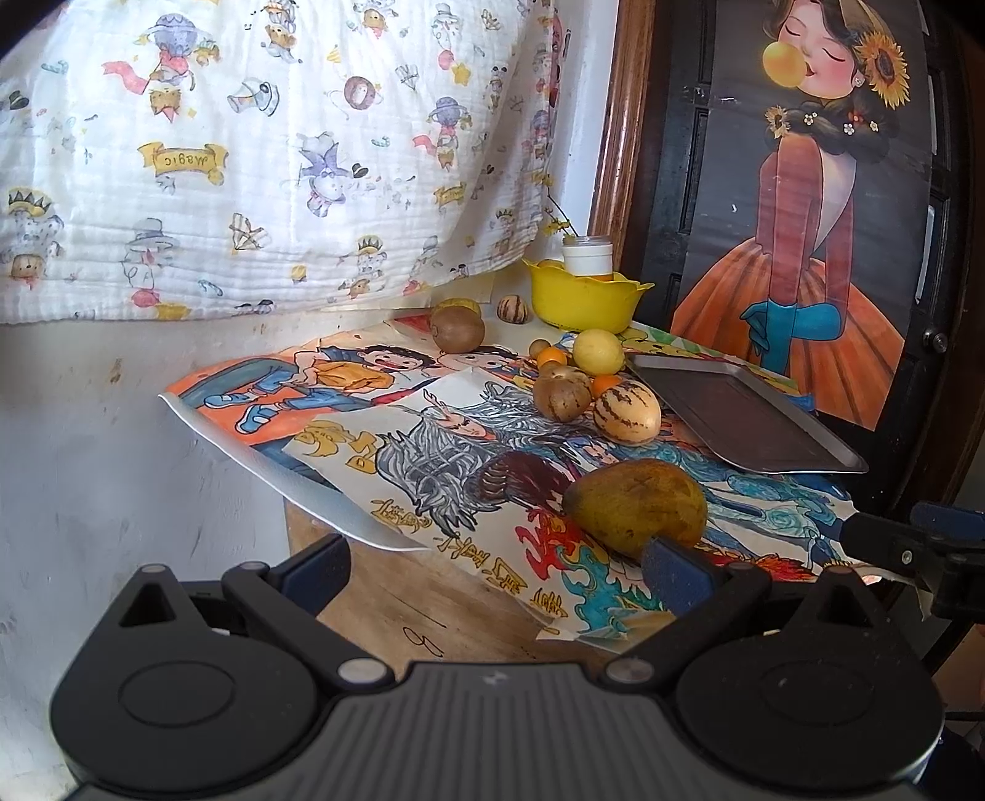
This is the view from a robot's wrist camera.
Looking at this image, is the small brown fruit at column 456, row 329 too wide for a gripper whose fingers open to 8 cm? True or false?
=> false
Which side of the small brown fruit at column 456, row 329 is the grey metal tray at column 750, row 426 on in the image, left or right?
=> right
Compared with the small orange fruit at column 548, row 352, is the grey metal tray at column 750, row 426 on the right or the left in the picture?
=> right
